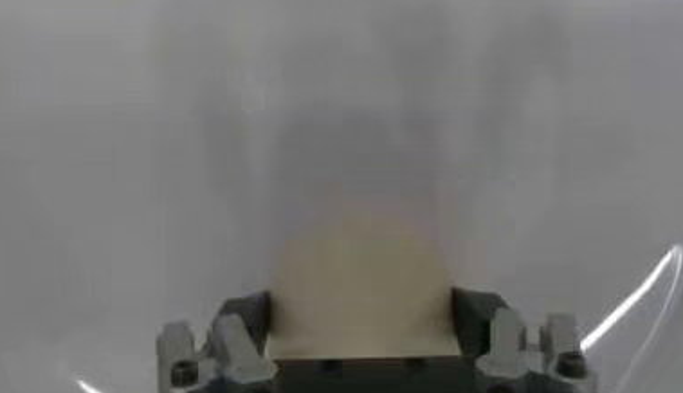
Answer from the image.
How far is the point at (x=105, y=354) from me, looking through this camera?
Answer:
around 25.0 centimeters
What's the camera's distance to the point at (x=143, y=262)?
Answer:
around 25.0 centimeters
Find the real distance, not the image one, between the point at (x=105, y=354) and the point at (x=143, y=262).
Answer:
around 4.1 centimeters
What's the depth to the point at (x=58, y=85)?
Answer:
around 24.0 centimeters
Tell me how far into the scene the point at (x=101, y=172) sits, measured from the camera.
Answer:
around 24.5 centimeters
